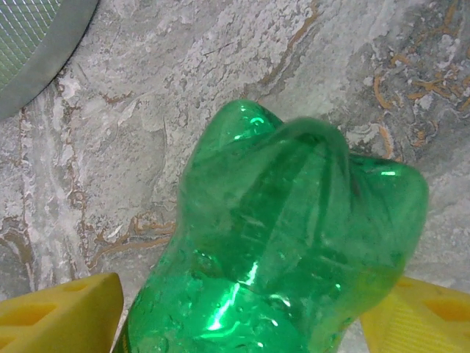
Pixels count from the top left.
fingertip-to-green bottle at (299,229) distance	4 cm
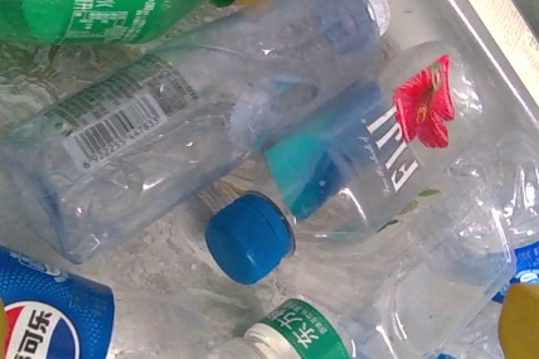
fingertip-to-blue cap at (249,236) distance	9 cm
